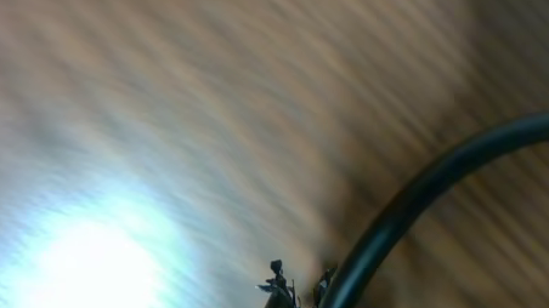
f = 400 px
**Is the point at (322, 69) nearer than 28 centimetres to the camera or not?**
Yes.

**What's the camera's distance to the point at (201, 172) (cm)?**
Approx. 13.4 centimetres.

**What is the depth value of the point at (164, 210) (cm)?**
Approx. 13.5 centimetres.

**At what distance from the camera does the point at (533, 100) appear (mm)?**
Approx. 131 millimetres.

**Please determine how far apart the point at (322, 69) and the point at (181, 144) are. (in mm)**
Approx. 53 millimetres.

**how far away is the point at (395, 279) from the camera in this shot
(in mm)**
Approx. 134 millimetres.

